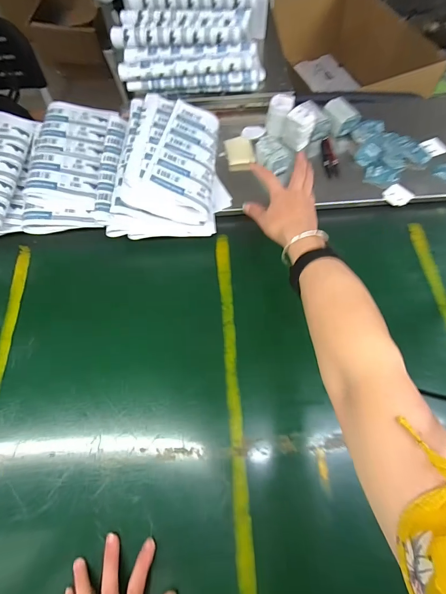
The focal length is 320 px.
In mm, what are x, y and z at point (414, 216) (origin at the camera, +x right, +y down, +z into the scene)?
(356, -150, 589)

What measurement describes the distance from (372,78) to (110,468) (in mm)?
1554

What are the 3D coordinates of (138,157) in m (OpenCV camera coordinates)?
(-0.132, -0.217, 0.492)

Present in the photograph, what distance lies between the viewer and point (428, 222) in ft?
1.914

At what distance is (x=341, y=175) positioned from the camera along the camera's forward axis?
58.5 cm

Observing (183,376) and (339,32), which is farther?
(339,32)

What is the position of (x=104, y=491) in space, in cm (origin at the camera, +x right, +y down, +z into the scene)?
(-15.7, 25.8, 41.8)

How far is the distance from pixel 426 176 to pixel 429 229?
0.329 ft

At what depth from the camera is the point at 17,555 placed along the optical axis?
619 millimetres

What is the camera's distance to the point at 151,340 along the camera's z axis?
1.903 ft

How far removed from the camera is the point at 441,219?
1.891ft

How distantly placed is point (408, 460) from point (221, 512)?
300mm

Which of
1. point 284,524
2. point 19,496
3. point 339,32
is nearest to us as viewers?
point 19,496

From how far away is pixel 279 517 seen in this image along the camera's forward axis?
1.653ft

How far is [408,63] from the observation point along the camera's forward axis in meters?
1.100

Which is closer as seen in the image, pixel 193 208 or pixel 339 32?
pixel 193 208

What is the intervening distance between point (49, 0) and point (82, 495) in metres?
2.461

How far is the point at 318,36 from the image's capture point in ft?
4.835

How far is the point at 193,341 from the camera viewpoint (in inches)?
23.64

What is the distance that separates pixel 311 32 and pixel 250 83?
1.219 metres

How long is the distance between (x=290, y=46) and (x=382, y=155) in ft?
4.378

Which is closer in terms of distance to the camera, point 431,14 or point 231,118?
point 231,118

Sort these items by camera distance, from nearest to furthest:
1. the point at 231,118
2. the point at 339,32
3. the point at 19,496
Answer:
the point at 19,496 → the point at 231,118 → the point at 339,32
